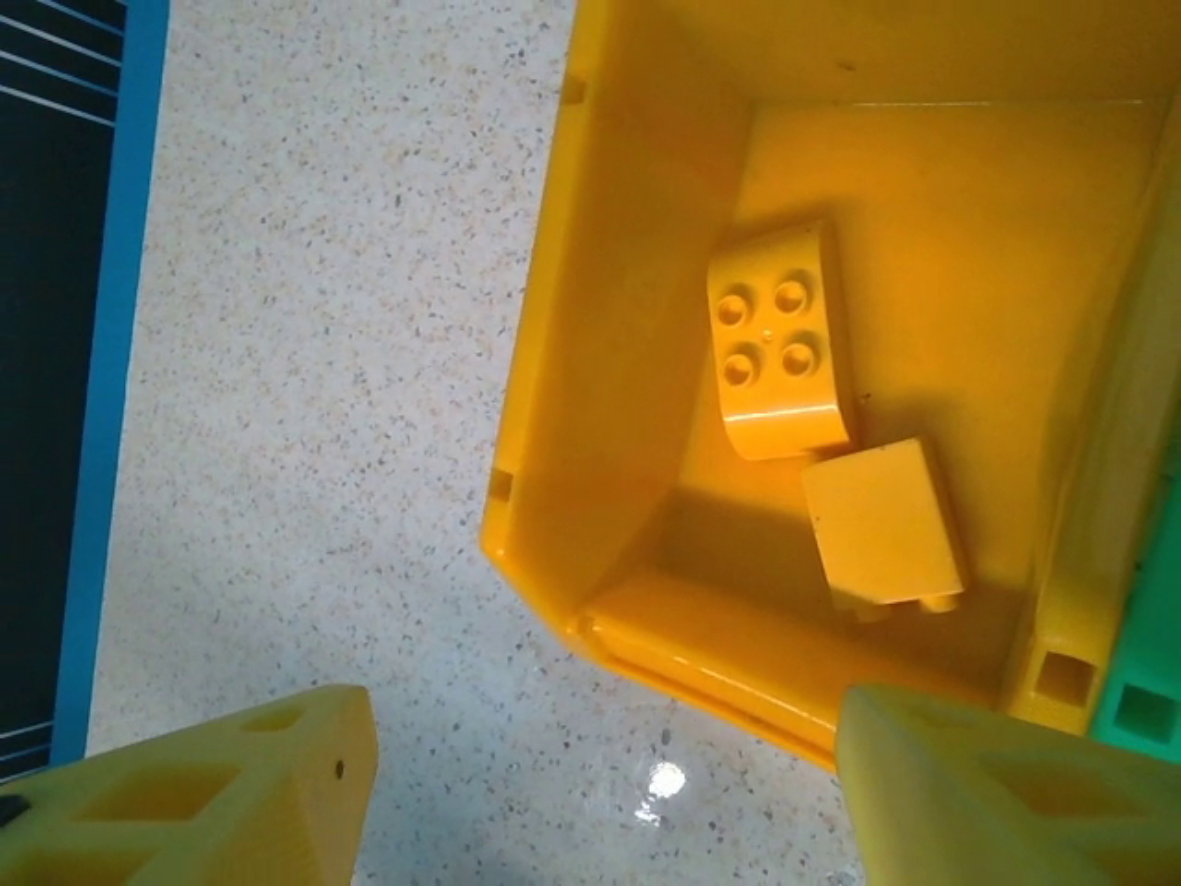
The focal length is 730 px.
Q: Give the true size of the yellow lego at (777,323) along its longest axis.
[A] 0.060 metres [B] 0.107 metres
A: [A] 0.060 metres
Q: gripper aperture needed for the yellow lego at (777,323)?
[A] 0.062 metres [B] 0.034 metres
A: [B] 0.034 metres
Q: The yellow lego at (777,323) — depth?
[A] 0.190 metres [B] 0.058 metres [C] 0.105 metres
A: [A] 0.190 metres
